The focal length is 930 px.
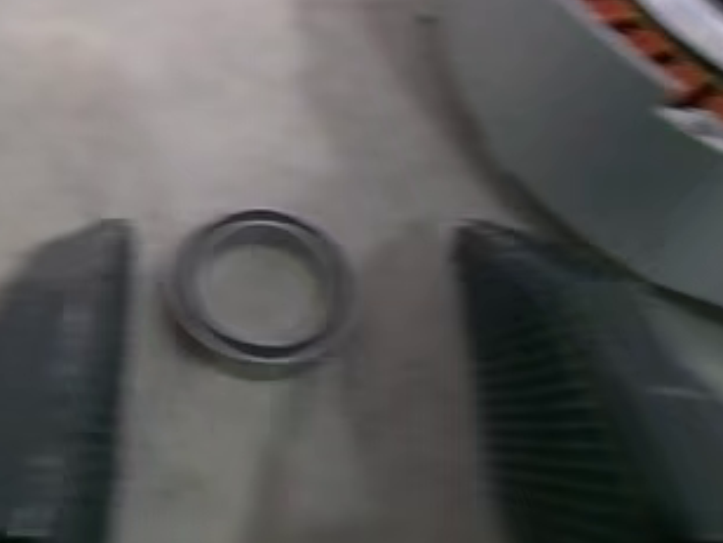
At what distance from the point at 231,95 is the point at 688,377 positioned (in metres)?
0.062

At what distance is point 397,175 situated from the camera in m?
0.114

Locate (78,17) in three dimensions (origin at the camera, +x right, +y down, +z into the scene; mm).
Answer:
(-38, -34, 118)

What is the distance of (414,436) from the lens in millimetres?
96

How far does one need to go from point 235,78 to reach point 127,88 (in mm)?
14

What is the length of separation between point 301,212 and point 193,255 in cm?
1.5

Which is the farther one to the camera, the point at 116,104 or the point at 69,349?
the point at 116,104

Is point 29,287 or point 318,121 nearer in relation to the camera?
point 29,287

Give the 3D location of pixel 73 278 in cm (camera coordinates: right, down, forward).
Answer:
(-3.0, 0.1, 9.3)

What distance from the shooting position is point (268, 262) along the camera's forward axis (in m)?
0.102

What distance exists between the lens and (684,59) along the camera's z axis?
0.347 feet

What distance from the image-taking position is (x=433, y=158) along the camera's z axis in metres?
0.117

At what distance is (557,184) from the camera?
0.110 meters

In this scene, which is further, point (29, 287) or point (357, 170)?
point (357, 170)

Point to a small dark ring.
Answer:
(261, 287)

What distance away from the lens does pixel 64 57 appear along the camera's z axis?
11.4cm

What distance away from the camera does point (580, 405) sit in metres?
0.088

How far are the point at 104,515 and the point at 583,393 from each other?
4.4 centimetres
